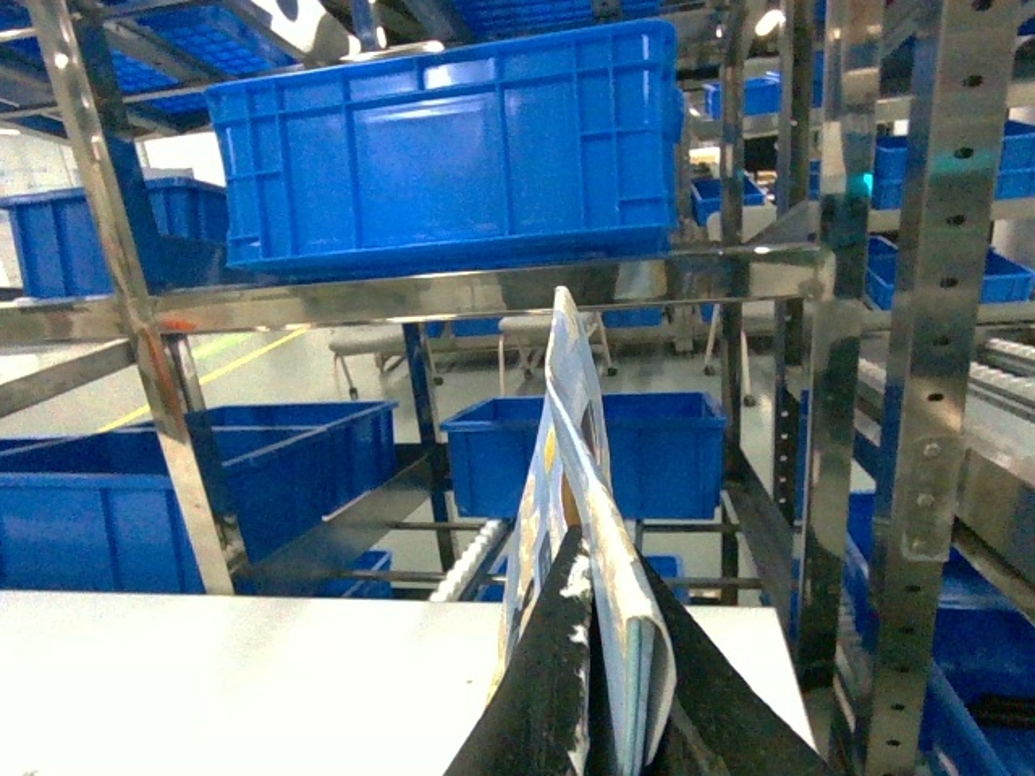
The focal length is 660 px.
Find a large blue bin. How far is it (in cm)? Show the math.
Pixel: (453, 146)
Edges: (227, 186), (680, 132)
Apparent size = √((680 − 227)² + (186 − 132)²) = 456 px
True size ≈ 40.4 cm
Depth = focal length × true size / apparent size = 660 × 40.4 / 456 = 58.5 cm
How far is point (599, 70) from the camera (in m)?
0.518
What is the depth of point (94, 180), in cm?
59.4
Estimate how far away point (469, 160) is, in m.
0.545
